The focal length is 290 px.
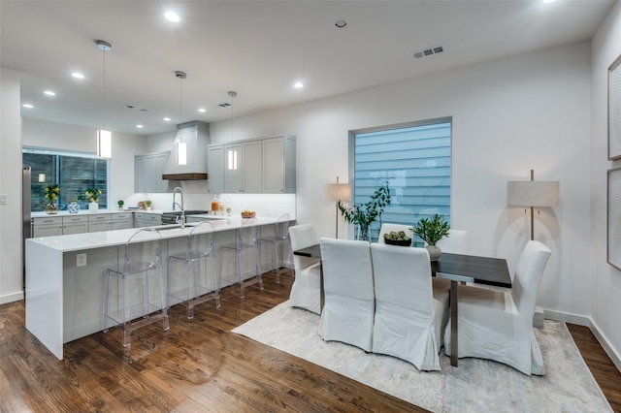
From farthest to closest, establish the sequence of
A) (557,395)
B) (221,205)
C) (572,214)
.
(221,205) → (572,214) → (557,395)

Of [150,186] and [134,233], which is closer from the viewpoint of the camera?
[134,233]

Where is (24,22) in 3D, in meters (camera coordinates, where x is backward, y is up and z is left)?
(-2.75, 1.72, 2.67)

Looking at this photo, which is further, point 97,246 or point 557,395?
point 97,246

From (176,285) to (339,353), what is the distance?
2268 millimetres

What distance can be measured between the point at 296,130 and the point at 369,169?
1.51 metres

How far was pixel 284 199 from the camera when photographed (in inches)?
217

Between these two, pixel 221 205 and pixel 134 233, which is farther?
pixel 221 205

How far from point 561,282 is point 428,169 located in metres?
2.02

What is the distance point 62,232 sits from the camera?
18.8 feet

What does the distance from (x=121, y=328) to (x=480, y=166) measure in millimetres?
4510

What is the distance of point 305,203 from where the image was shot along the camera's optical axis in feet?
17.1

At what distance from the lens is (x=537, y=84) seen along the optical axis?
333cm

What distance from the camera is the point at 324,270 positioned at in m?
2.76

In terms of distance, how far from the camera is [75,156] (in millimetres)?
6906

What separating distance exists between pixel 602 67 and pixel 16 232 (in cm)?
687

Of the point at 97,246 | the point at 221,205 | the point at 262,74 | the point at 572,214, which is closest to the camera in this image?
the point at 97,246

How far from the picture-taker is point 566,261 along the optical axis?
3232mm

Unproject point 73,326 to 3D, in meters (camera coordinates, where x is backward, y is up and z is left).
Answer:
(-2.80, -1.14, 2.26)

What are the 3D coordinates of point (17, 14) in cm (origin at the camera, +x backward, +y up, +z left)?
(-262, 171, 260)

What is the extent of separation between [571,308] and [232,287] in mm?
4192

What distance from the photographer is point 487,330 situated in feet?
7.80

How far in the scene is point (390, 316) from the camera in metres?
2.49
